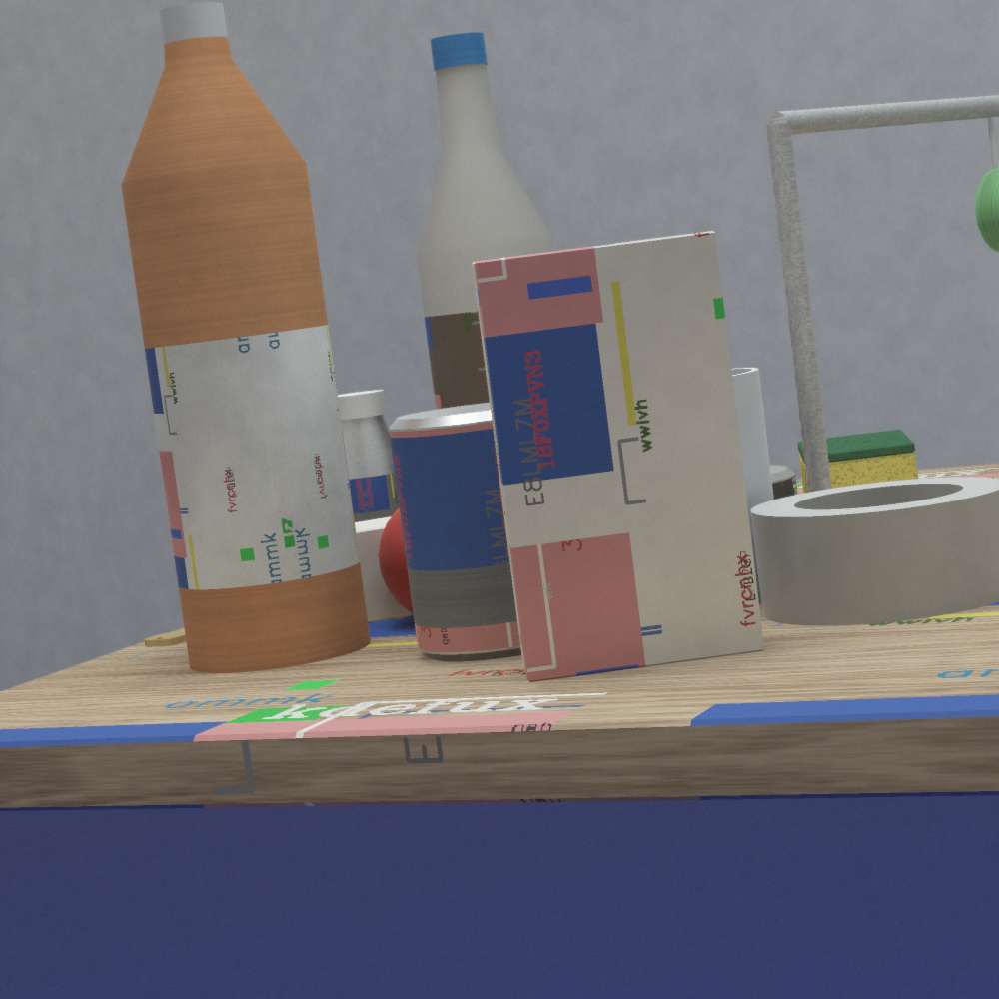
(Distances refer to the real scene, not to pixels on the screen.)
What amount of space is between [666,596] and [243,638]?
22.6 cm

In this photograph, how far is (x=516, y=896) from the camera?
12.962ft

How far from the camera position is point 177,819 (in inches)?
192.46

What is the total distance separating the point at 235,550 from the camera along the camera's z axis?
1084mm

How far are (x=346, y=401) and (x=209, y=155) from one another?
9.87 inches

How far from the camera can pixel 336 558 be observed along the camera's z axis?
110.2 centimetres

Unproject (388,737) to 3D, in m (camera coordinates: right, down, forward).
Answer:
(-0.043, 0.092, 0.904)

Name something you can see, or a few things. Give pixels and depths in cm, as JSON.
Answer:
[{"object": "key", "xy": [166, 639], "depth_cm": 120.8}, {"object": "bottle", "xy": [240, 367], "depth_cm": 107.5}]

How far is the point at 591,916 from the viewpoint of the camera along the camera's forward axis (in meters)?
3.773

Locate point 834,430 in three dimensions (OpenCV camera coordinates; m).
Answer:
(0.669, -0.139, 4.664)

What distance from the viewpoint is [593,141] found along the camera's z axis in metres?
4.874

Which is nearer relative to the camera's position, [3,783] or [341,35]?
[3,783]

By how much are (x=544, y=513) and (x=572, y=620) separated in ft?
0.151

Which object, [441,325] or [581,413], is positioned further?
[441,325]

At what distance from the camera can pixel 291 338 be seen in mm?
1085

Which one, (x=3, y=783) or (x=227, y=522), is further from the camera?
(x=227, y=522)

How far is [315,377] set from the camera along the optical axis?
1.095 m

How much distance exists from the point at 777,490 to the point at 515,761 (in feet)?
1.633
